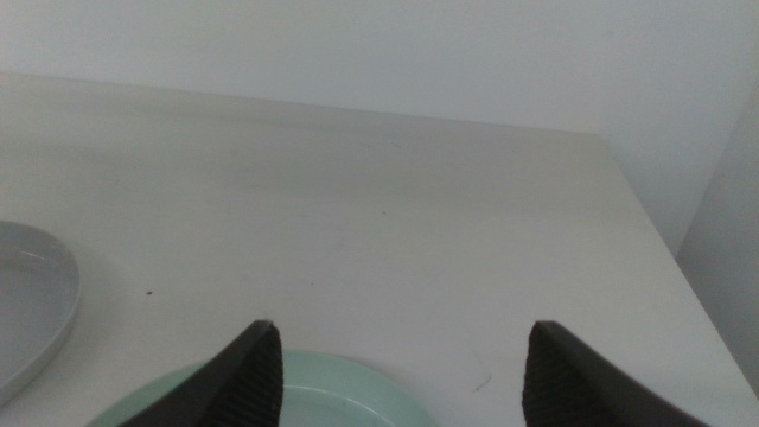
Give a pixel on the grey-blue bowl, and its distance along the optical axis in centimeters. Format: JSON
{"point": [30, 310], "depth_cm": 32.4}

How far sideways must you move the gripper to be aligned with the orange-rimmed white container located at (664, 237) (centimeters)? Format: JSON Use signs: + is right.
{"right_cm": null}

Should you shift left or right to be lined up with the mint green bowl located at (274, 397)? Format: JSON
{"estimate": "left"}

